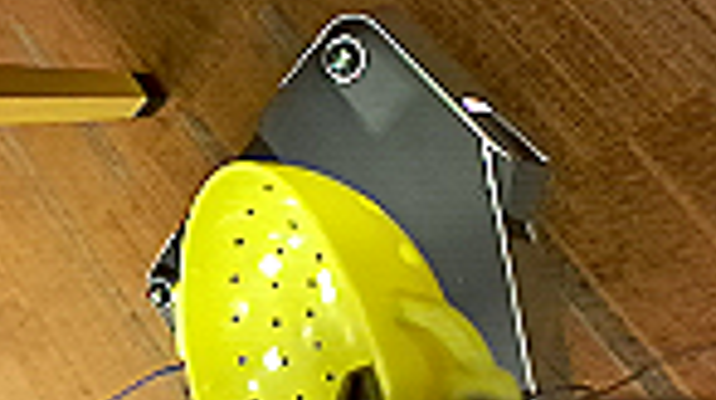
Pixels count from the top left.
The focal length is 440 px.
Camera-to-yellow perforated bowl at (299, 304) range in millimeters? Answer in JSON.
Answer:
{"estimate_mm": 173}
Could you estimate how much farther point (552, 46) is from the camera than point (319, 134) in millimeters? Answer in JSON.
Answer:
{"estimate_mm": 123}
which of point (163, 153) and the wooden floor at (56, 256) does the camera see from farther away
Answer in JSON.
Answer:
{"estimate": "wooden floor at (56, 256)"}
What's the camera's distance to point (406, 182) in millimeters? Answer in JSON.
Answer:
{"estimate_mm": 515}
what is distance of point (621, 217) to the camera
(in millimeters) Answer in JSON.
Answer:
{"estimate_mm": 714}
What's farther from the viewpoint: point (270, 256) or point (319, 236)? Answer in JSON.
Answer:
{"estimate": "point (270, 256)"}
